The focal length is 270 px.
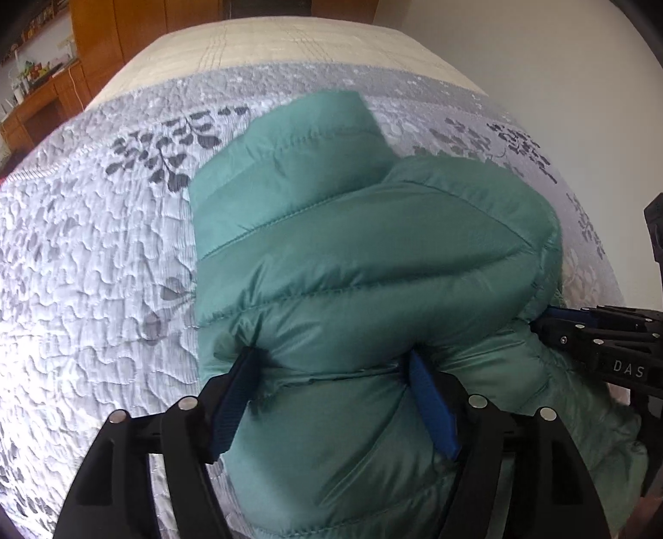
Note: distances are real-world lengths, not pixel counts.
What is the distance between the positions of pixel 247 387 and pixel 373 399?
55mm

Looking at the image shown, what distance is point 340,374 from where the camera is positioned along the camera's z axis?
113mm

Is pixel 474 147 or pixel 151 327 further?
pixel 474 147

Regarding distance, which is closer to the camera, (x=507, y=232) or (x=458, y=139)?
(x=507, y=232)

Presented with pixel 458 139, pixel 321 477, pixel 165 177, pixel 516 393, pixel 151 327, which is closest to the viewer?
pixel 321 477

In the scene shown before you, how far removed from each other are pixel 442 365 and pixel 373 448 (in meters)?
0.06

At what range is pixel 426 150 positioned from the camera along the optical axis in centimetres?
28.1

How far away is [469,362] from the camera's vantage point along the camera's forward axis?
0.12 m

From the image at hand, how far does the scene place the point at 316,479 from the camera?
3.20 inches

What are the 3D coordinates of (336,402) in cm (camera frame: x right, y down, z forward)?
(0.2, 5.8, 10.4)

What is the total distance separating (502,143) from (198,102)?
48.1cm

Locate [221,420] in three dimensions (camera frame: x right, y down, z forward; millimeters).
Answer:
(-36, 48, 70)

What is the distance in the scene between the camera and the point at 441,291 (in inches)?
4.29

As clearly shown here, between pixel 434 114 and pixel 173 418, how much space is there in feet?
1.47

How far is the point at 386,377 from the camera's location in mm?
114

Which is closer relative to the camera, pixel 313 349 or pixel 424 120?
pixel 313 349

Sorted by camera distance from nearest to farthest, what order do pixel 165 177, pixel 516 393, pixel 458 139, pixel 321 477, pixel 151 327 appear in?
pixel 321 477
pixel 516 393
pixel 151 327
pixel 165 177
pixel 458 139

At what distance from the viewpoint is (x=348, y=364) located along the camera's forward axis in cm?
10.9

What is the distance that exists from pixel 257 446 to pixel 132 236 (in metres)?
0.19

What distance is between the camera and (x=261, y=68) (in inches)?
13.39

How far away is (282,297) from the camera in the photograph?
0.11m

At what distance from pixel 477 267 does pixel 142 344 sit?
0.689ft

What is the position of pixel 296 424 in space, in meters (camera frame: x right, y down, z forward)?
(-0.015, 0.066, 0.098)
